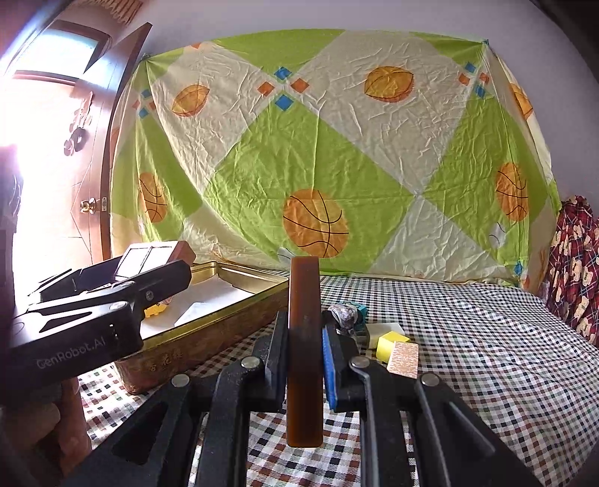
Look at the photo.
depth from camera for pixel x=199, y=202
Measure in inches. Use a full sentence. Seen from the camera, pixel x=199, y=202 lies at a depth of 23.4in.
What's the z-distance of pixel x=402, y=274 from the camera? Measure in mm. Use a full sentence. The estimated depth of pixel x=402, y=274 from the camera is 520mm.
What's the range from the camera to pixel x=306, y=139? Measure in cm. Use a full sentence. The estimated depth of pixel x=306, y=139 from the camera is 49.0cm.
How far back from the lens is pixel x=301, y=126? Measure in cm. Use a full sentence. From the lens, pixel x=301, y=126 is about 48.5cm away.
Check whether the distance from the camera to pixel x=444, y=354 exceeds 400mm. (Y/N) N
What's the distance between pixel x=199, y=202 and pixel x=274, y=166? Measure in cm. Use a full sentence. Taking depth into account, pixel x=199, y=202 and pixel x=274, y=166 are 24.5cm apart.
